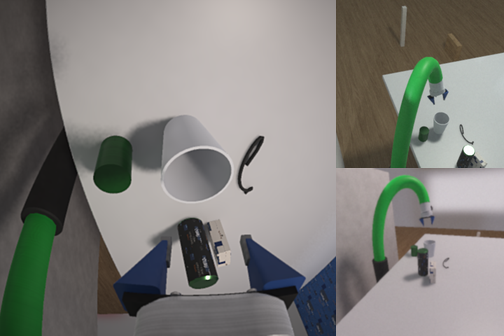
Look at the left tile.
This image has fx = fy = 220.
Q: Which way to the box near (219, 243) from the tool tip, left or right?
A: right
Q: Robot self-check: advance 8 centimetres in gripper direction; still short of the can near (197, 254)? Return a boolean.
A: True
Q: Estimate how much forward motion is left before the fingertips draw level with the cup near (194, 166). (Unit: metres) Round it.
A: 0.16
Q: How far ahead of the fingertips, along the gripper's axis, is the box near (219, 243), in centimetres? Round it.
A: 20
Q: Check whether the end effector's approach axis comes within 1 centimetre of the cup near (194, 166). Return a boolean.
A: False
